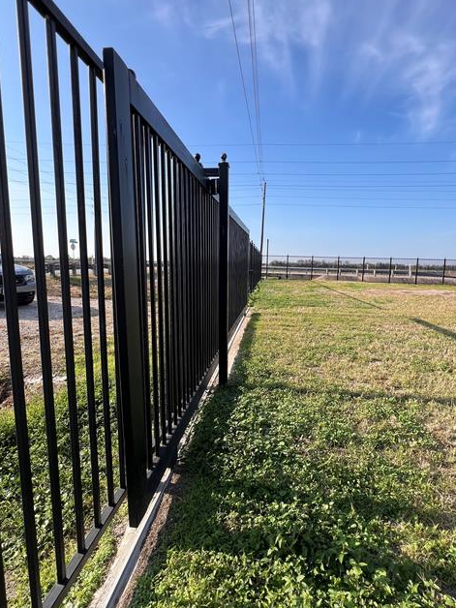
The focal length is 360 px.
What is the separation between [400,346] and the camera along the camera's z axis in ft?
15.7

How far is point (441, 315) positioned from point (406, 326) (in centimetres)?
196

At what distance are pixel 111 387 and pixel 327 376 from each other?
6.53ft

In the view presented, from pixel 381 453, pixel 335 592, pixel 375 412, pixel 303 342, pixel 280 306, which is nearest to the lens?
pixel 335 592

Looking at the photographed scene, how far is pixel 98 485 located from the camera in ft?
4.38

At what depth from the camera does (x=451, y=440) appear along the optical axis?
2341 millimetres

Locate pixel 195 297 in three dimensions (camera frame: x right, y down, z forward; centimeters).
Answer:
(-24, -5, 271)

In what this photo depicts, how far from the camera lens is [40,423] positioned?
7.81 ft

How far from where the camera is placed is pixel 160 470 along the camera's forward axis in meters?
1.81

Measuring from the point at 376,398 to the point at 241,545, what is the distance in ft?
6.31

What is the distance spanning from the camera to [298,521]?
5.13 feet

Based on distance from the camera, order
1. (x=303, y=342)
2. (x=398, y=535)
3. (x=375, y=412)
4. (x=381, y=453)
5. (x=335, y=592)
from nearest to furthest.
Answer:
(x=335, y=592)
(x=398, y=535)
(x=381, y=453)
(x=375, y=412)
(x=303, y=342)

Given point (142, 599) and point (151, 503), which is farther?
point (151, 503)

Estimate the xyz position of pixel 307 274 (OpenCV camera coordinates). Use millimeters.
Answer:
(5711, -2139, 25846)

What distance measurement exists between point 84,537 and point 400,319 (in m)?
6.87

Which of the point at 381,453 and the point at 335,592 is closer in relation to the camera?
the point at 335,592

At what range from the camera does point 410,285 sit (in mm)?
18096

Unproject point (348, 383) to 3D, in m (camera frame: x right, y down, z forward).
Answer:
(1.11, 0.73, 3.31)

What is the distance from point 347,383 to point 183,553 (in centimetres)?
226

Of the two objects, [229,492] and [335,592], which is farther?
[229,492]

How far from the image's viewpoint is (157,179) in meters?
1.76

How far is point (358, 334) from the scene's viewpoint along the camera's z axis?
17.8ft

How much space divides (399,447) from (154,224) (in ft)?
6.44
